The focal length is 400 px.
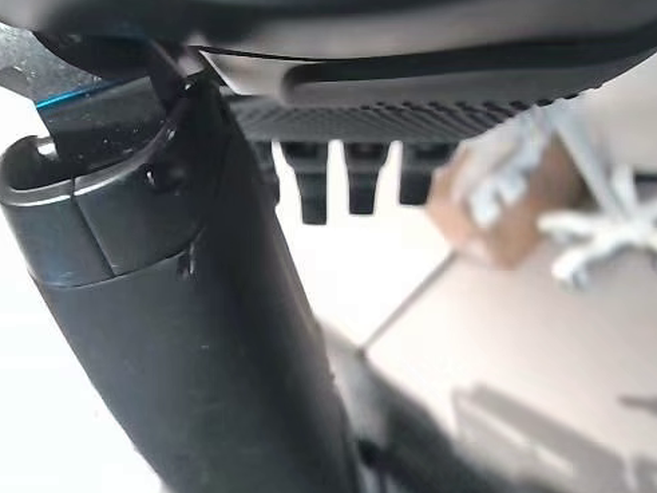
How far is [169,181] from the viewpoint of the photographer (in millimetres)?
63

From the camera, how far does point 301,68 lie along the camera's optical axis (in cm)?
6.1

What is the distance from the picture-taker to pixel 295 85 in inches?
2.49

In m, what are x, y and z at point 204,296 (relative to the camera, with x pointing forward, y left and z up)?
(0.071, 0.022, -0.009)

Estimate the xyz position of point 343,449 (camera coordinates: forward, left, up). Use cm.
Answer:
(10.7, -0.4, -5.5)

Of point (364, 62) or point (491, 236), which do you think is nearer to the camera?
point (364, 62)

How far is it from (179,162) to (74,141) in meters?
0.017

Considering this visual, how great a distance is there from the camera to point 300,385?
88 mm

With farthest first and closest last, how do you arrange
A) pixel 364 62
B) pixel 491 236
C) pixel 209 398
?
1. pixel 491 236
2. pixel 209 398
3. pixel 364 62

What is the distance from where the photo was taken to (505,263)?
1169 millimetres

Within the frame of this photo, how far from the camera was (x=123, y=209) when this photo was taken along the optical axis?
61 mm

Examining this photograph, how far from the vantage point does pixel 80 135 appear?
6.3 cm

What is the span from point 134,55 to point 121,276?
0.110ft

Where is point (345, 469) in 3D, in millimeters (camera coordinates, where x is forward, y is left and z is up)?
(111, -5, -63)

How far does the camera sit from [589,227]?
3.375ft

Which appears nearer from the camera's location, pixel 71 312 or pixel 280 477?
pixel 71 312

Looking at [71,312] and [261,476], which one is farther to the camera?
[261,476]

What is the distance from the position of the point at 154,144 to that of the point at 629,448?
0.923m

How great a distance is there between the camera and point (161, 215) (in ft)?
0.209

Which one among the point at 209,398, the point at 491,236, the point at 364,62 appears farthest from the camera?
the point at 491,236

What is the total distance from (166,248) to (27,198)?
21 millimetres

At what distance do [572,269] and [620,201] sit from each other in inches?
8.26

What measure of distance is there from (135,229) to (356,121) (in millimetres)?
45
